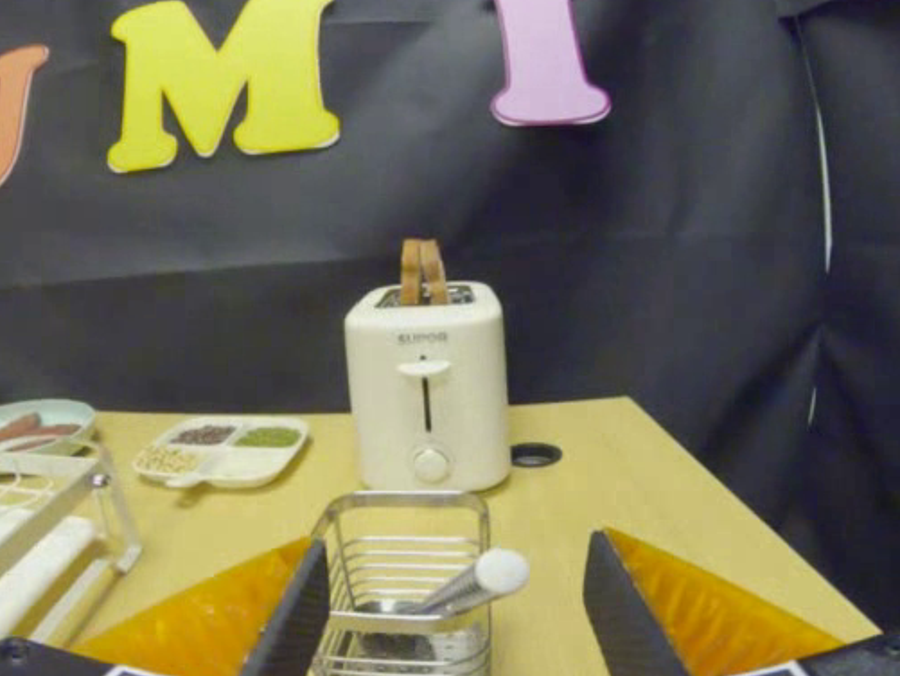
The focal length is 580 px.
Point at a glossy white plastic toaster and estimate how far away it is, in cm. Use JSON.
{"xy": [423, 346], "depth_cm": 41.5}
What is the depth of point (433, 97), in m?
0.741
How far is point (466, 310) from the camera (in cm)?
42.4
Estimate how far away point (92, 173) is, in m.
0.713
